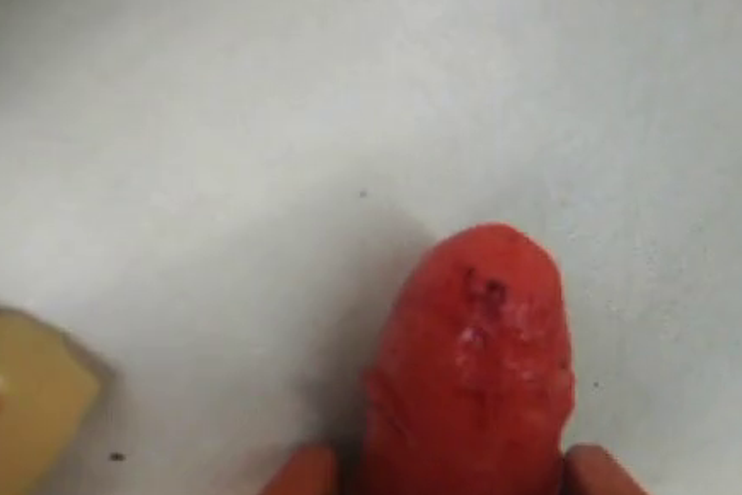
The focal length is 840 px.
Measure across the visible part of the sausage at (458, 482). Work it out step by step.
Physical size ~ 2.6 cm
Endpoints: (352, 474), (556, 491)
Apparent size = sqrt((556 - 352)**2 + (491 - 474)**2) = 205 px
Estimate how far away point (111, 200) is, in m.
0.105
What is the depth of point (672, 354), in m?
0.134
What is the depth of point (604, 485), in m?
0.102
